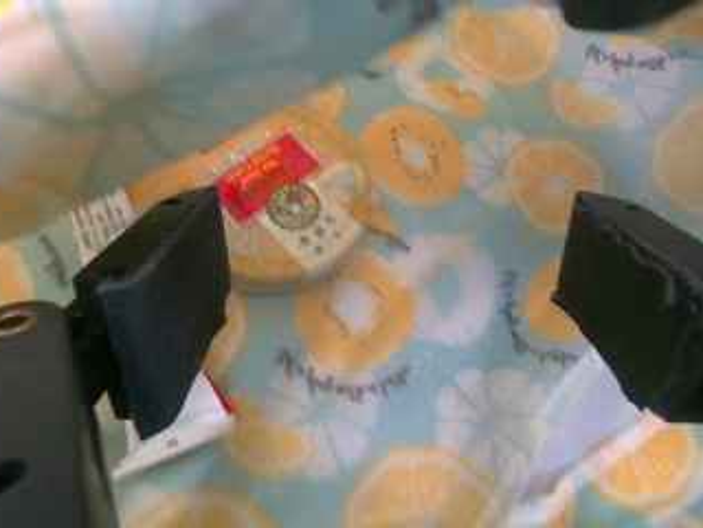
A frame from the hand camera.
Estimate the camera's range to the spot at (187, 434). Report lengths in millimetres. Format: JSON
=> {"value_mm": 142}
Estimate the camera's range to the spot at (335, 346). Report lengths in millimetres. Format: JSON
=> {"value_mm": 170}
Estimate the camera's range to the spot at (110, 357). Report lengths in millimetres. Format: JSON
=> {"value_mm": 78}
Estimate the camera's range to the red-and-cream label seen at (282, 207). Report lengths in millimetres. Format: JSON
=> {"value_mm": 162}
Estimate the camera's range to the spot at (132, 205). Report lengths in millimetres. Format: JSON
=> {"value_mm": 162}
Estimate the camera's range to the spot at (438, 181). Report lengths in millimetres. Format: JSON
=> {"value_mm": 203}
